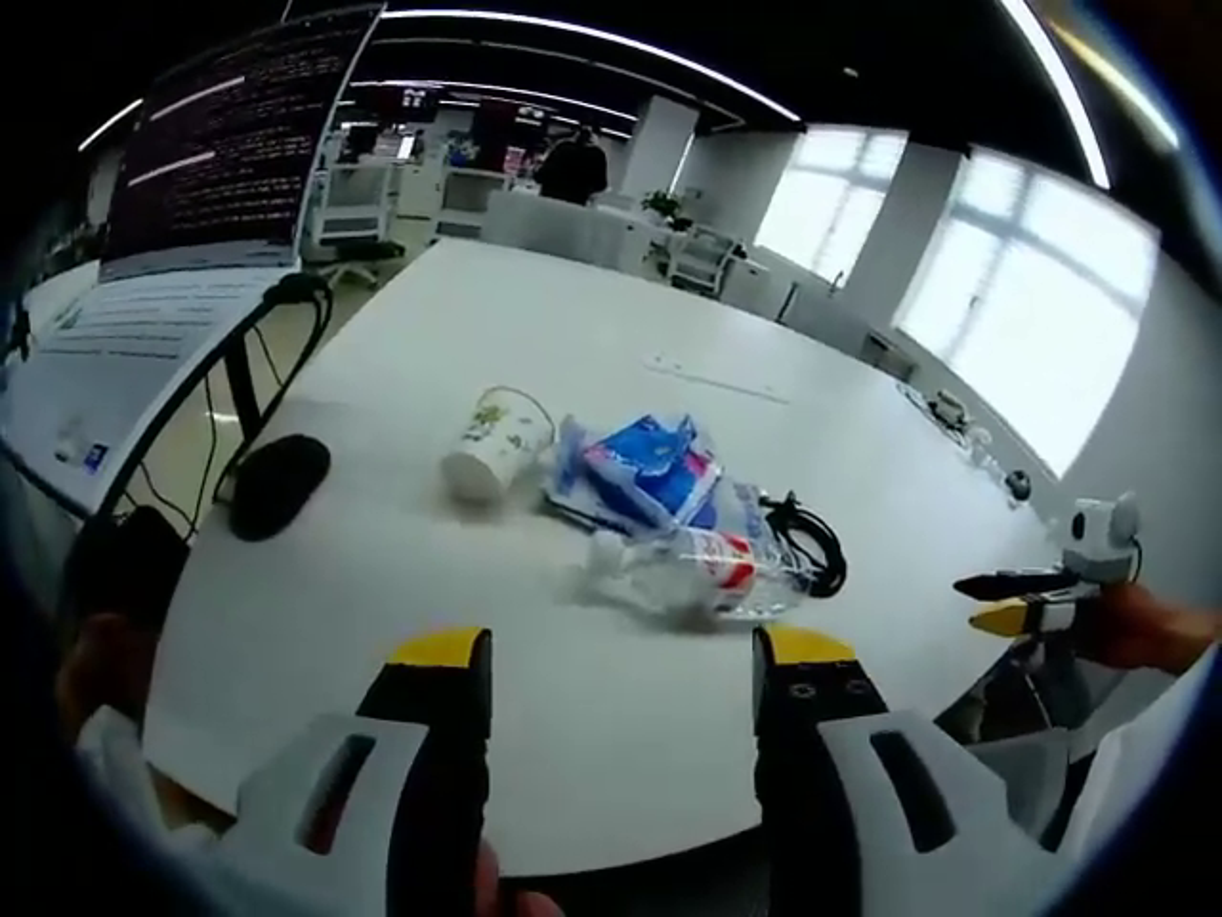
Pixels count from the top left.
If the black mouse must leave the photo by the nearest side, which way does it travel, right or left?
left
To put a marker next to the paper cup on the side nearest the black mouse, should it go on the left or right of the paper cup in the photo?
left
